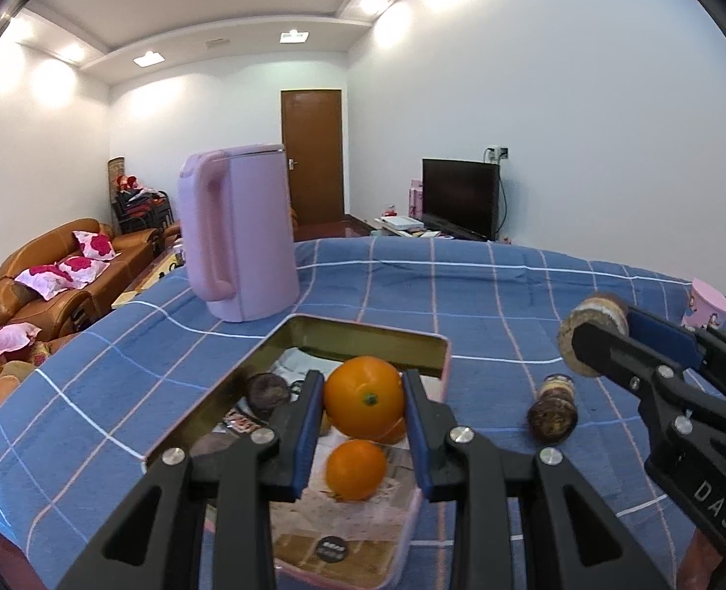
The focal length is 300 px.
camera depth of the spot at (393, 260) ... 0.43 m
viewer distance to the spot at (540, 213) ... 1.34 m
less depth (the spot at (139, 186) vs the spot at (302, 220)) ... The spot at (139, 186)
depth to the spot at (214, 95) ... 3.08 m
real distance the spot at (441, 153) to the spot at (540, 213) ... 1.04 m
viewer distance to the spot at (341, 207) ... 4.42 m
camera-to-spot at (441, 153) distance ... 2.07 m
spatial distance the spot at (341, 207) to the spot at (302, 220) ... 0.63 m
